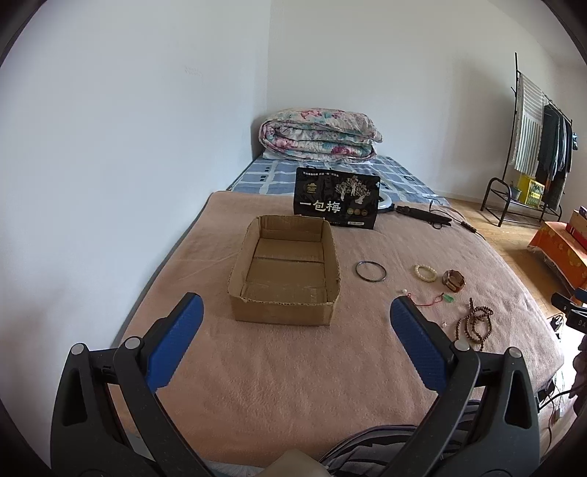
Query: How long is the black snack bag from one end to the other?
Result: 0.235 metres
